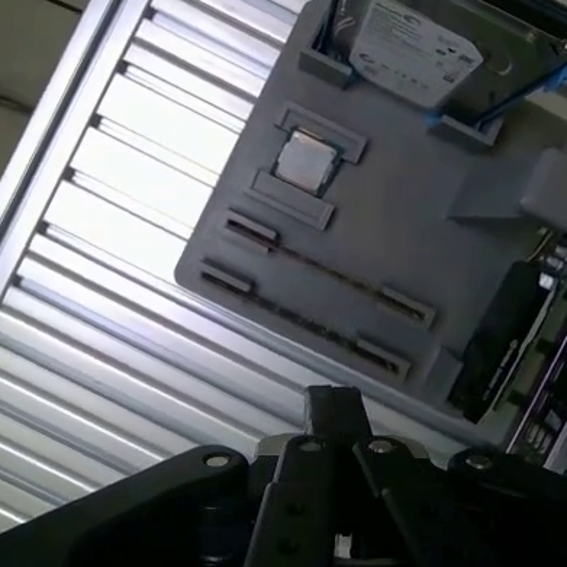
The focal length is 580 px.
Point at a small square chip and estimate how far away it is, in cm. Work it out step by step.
Location: (305, 161)
Opposite edges: (281, 149), (331, 176)
Size in the image = √((331 - 281)² + (176 - 149)²) = 57 px
Actual size ≈ 3.6 cm
Distance from the camera = focal length · actual size / size in the image = 580 · 3.6 / 57 = 36.6 cm
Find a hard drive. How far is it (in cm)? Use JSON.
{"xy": [429, 47], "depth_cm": 27.5}
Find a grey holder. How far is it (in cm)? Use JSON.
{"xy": [437, 224], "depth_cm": 37.1}
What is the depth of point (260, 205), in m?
0.367
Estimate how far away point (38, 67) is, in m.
1.115
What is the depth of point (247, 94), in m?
0.376
